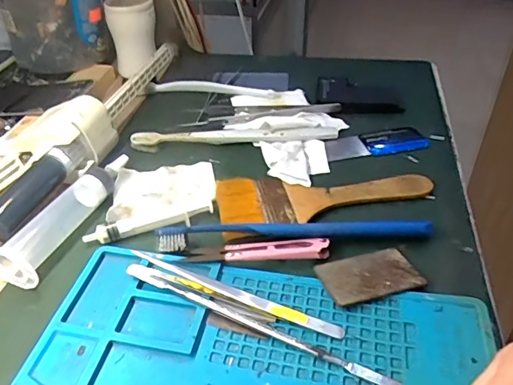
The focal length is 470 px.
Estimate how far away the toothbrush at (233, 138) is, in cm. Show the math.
Edge pixels: (130, 143), (338, 136)
True span parallel to the image plane ≈ 18.9 cm
Span in pixels = sqrt((338 - 130)^2 + (143 - 136)^2) = 208 px
Distance = focal length * true span / span in pixels = 470 * 18.9 / 208 = 42.7 cm
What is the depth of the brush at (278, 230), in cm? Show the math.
Edge pixels: (159, 239), (433, 223)
True span parallel to the image plane ≈ 18.5 cm
Span in pixels = sqrt((433 - 159)^2 + (239 - 223)^2) = 274 px
Distance = focal length * true span / span in pixels = 470 * 18.5 / 274 = 31.7 cm
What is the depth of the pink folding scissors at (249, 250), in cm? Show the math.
Edge pixels: (190, 252), (329, 248)
True span parallel to the image plane ≈ 9.2 cm
Span in pixels = sqrt((329 - 190)^2 + (252 - 248)^2) = 139 px
Distance = focal length * true span / span in pixels = 470 * 9.2 / 139 = 31.1 cm
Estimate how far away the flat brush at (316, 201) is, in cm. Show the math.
Edge pixels: (215, 198), (430, 194)
True span parallel to the image plane ≈ 16.4 cm
Span in pixels = sqrt((430 - 215)^2 + (198 - 194)^2) = 215 px
Distance = focal length * true span / span in pixels = 470 * 16.4 / 215 = 35.9 cm
